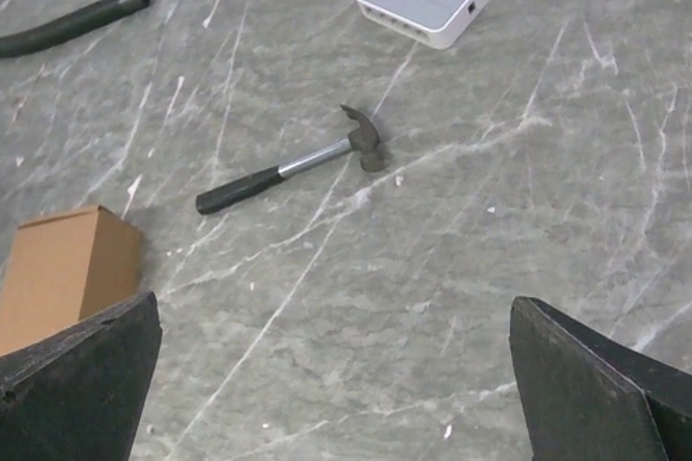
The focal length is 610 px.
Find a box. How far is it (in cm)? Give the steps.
Pixel: (73, 271)
Endpoints: (0, 295), (140, 235)
Apparent size = √((140 − 0)² + (295 − 235)²) = 152 px
Real size ≈ 12.1 cm
Depth = focal length × real size / apparent size = 610 × 12.1 / 152 = 48.6 cm
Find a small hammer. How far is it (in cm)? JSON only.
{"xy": [362, 140], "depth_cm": 47.7}
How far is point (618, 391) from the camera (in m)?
0.087
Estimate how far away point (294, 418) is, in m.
0.419
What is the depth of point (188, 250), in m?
0.514
